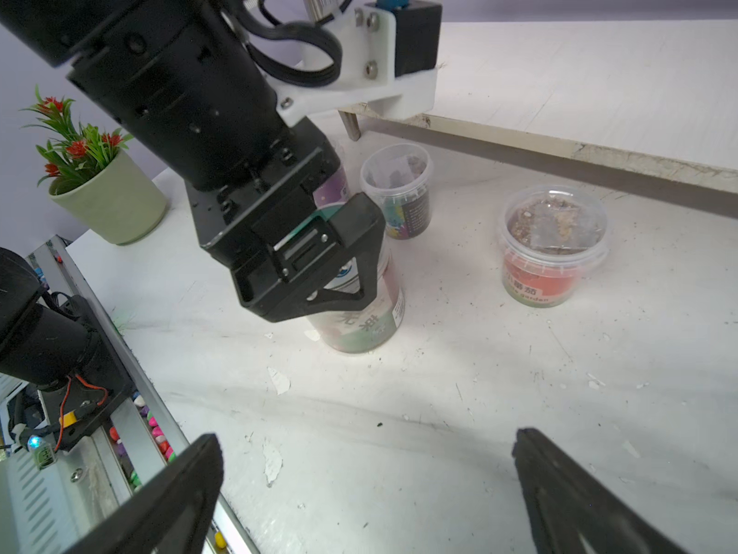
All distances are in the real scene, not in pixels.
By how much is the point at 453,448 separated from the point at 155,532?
0.182m

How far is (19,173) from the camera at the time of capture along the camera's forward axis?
1.553ft

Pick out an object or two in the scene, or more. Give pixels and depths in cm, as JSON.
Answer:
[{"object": "potted plant", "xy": [104, 192], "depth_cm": 39.0}]

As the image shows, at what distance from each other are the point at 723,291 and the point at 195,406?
418mm

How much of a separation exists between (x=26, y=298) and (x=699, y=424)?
0.514 metres

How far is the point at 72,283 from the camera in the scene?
0.432 metres

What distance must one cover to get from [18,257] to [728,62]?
0.630 metres

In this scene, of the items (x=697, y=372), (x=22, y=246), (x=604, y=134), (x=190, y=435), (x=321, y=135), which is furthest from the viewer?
(x=22, y=246)

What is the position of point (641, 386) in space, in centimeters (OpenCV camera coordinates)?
(17.6, 6.6, 20.4)

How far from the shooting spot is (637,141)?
0.229 meters

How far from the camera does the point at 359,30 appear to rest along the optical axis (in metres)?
0.144

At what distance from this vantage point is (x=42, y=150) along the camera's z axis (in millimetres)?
385

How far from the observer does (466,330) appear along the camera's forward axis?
25.2cm

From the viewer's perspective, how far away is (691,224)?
25.2cm

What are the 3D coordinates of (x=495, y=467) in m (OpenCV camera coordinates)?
(0.080, 0.112, 0.200)

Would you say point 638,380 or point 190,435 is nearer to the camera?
point 638,380

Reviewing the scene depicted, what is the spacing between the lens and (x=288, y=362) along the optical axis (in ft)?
0.909

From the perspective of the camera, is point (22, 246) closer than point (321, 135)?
No
